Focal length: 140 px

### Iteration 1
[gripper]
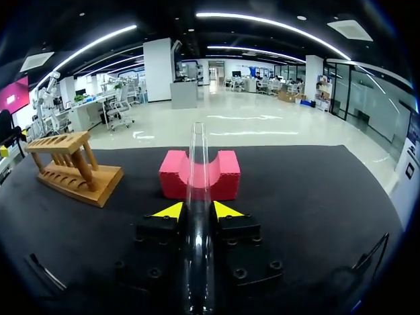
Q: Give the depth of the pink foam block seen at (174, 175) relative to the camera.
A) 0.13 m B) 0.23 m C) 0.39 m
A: A
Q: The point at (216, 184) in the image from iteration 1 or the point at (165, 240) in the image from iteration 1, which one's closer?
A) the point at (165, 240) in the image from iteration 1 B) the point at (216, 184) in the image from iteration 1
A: A
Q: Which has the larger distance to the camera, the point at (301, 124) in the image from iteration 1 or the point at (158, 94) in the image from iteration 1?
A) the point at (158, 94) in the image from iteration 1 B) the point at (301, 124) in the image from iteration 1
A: A

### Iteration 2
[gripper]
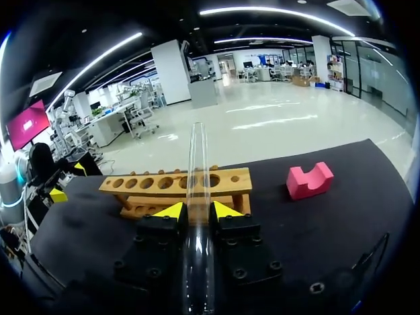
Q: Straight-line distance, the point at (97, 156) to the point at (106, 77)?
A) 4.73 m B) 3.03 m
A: A
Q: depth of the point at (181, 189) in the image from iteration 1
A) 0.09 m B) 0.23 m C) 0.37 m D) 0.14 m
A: D
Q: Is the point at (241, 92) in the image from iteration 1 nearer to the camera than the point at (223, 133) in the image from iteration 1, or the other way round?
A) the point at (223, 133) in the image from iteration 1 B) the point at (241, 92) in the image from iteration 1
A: A
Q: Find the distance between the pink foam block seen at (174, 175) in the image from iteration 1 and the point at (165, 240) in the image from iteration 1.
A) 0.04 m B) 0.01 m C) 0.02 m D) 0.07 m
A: D
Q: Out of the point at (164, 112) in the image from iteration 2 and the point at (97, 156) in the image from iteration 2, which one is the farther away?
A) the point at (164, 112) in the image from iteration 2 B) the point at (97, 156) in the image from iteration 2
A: A
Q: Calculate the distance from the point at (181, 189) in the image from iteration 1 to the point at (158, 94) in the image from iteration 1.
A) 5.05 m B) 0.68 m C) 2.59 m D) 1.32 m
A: A
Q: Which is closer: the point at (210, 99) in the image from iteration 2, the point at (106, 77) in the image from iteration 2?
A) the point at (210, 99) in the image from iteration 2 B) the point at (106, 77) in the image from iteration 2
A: A
